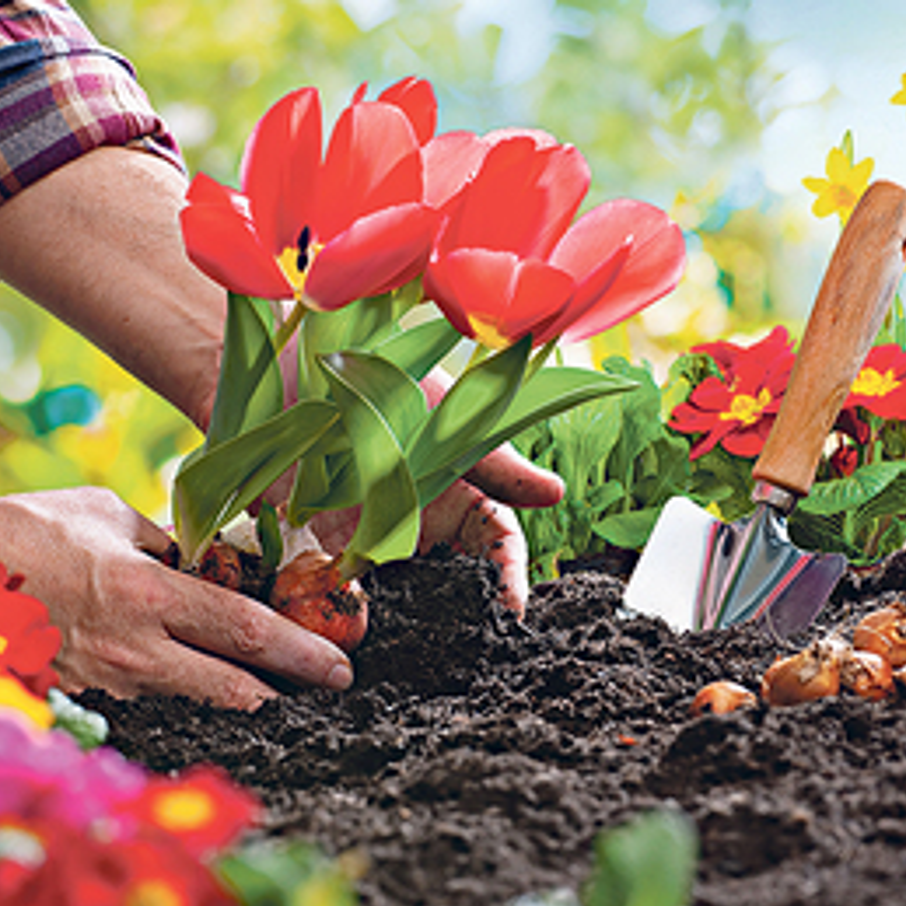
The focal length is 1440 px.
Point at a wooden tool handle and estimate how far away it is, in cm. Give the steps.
Pixel: (841, 334)
Endpoints: (778, 484), (900, 187)
Apparent span = √((900 − 778)² + (484 − 187)²) = 321 px
True span ≈ 14.3 cm
Distance from the camera = focal length × true span / apparent span = 1440 × 14.3 / 321 = 64.1 cm
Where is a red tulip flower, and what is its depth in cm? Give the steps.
Pixel: (320, 204)
Endpoints: (197, 264), (421, 159)
Apparent span = √((421 − 197)² + (264 − 159)²) = 247 px
True span ≈ 7.5 cm
Distance from the camera = focal length × true span / apparent span = 1440 × 7.5 / 247 = 43.7 cm
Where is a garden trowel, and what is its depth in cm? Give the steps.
Pixel: (788, 459)
Endpoints: (701, 627), (904, 190)
Apparent span = √((904 − 701)² + (627 − 190)²) = 482 px
True span ≈ 21.4 cm
Distance from the camera = focal length × true span / apparent span = 1440 × 21.4 / 482 = 63.9 cm
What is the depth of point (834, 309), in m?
0.643
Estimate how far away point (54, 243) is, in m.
0.606
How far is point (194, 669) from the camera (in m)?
0.489
